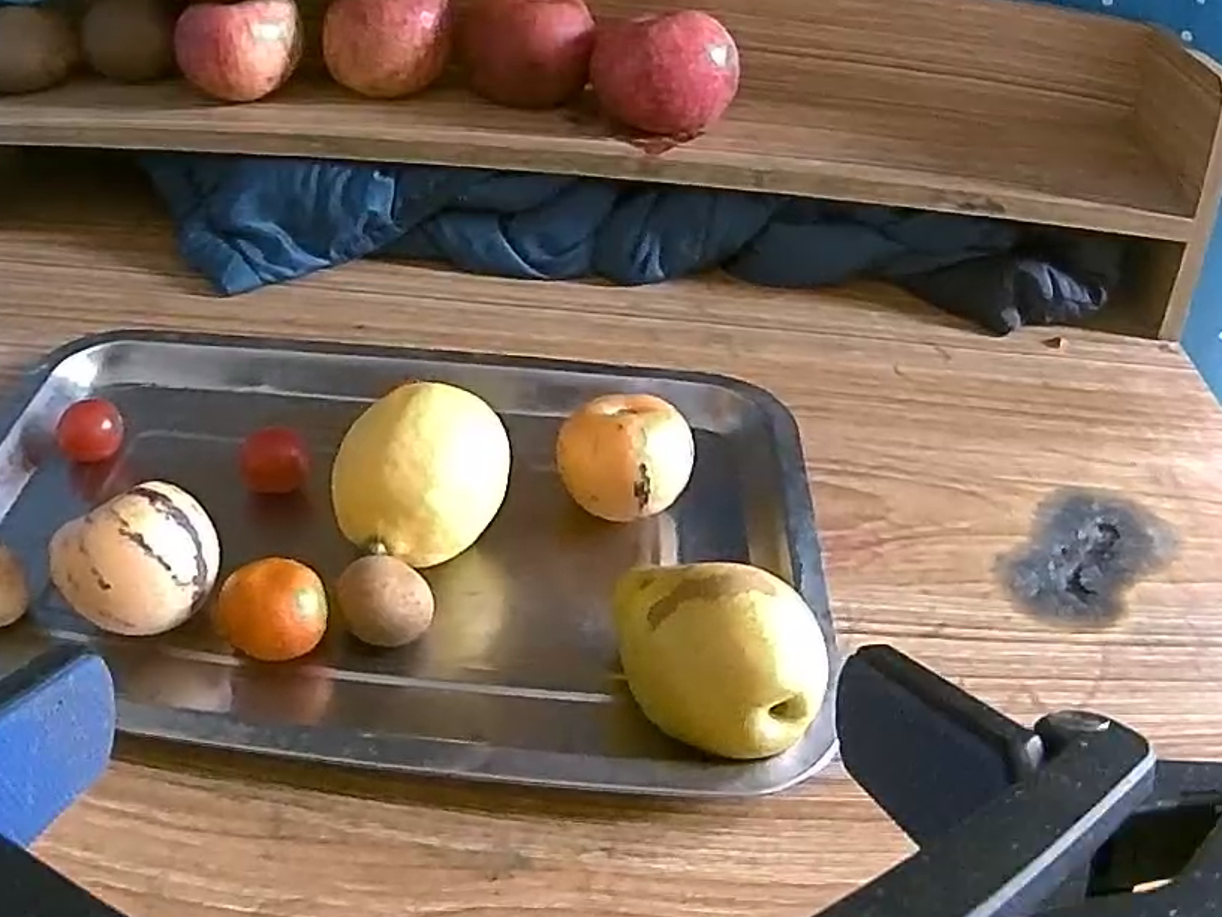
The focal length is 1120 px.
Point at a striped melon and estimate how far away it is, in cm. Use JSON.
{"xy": [134, 556], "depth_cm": 32.8}
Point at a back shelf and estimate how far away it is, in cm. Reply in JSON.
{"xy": [911, 104], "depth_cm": 56.1}
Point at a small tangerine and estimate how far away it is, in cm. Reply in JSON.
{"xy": [271, 610], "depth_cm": 33.5}
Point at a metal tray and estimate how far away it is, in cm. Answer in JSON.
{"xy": [12, 448], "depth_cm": 41.5}
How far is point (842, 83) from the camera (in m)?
0.56
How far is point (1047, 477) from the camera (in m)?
0.42
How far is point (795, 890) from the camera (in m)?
0.28
